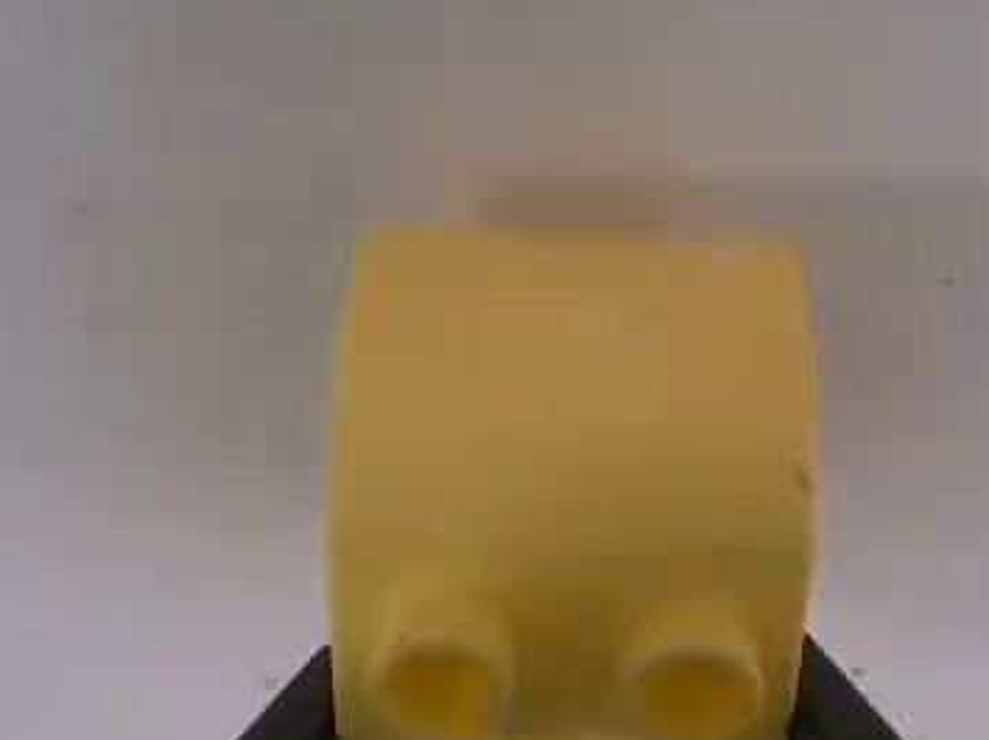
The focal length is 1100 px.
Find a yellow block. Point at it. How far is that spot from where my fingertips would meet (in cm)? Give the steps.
Where the fingertips would meet: pixel (563, 694), depth ≈ 9.5 cm
Yellow block: pixel (574, 462), depth ≈ 7.2 cm
Forward = object depth - fingertip depth = 7.2 - 9.5 = -2.3 cm
Right of the fingertips ≈ 0.1 cm
Down from the fingertips ≈ -2.4 cm
Distance = √(forward² + right² + down²) = √((-2.3)² + 0.1² + (-2.4)²) = 3.3 cm
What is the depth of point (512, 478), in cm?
7.2
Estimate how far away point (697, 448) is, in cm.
7.3
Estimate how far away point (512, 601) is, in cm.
7.2
